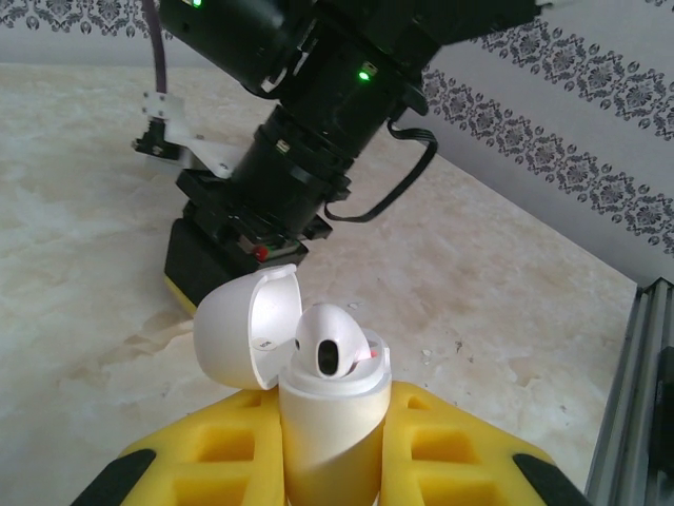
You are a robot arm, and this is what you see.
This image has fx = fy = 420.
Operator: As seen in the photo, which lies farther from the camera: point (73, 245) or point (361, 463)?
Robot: point (73, 245)
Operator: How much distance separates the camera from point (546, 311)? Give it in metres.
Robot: 0.46 m
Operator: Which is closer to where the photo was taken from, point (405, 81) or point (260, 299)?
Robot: point (260, 299)
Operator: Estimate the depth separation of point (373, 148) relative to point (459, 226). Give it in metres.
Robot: 0.11 m
